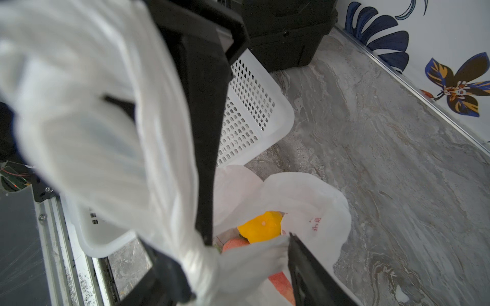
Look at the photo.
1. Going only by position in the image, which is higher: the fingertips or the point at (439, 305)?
the fingertips
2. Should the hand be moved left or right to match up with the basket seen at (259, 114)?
right
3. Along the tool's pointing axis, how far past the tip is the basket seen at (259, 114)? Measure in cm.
~27.2 cm
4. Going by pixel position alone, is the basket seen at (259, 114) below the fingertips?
no
